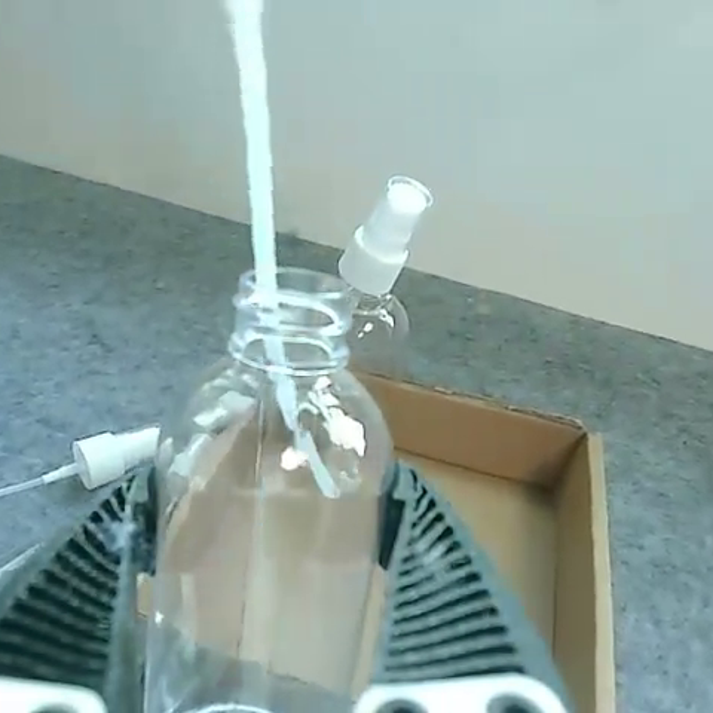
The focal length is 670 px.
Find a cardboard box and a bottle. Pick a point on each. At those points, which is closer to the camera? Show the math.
Cardboard box: at (519, 471), depth ~ 31.7 cm
Bottle: at (274, 456), depth ~ 10.4 cm
Comparison: 10.4 < 31.7
Closer to the camera: bottle
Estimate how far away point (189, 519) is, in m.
0.110
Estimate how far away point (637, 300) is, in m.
0.430
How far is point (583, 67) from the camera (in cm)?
38.0
